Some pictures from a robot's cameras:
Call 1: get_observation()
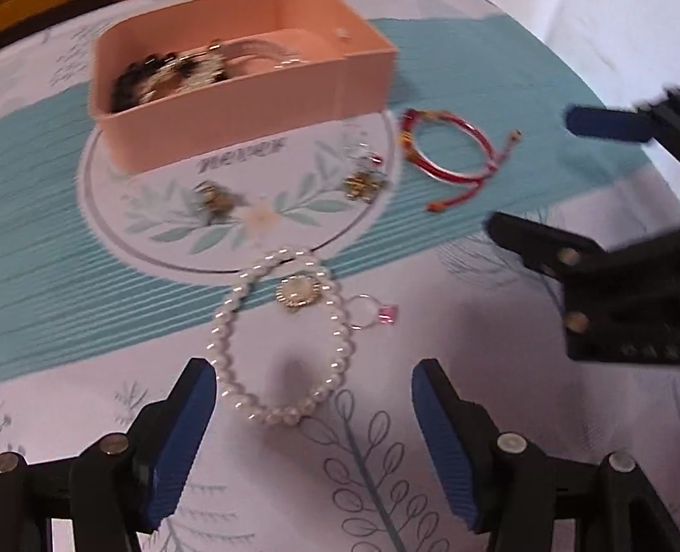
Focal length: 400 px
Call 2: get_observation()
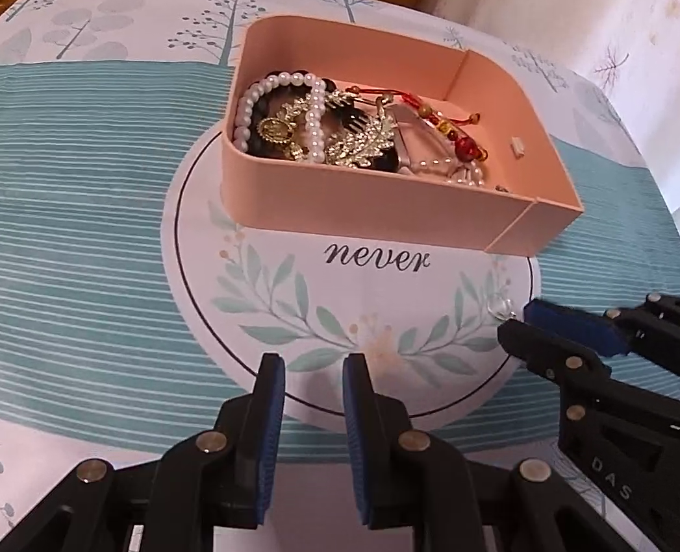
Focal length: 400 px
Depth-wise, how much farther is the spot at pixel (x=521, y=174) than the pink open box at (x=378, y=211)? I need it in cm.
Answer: Estimated 5.1 centimeters.
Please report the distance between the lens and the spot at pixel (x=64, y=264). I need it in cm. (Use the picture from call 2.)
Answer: Roughly 14.9 centimeters from the viewpoint.
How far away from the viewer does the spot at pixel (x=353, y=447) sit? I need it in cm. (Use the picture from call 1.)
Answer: The depth is 15.7 centimeters.
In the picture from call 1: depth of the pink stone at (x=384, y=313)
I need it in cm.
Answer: Roughly 18.6 centimeters.
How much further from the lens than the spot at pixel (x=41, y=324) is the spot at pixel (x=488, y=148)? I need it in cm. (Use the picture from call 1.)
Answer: The gap is 8.2 centimeters.
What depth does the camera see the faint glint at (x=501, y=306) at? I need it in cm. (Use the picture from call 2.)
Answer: Approximately 19.8 centimeters.
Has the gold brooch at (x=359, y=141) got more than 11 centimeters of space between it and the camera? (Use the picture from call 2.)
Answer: Yes.
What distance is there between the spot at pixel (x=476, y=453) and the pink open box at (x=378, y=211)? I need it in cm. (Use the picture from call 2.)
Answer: It comes to 11.8 centimeters.
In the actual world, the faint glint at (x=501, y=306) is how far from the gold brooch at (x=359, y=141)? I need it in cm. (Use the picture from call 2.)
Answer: I'd say 11.2 centimeters.
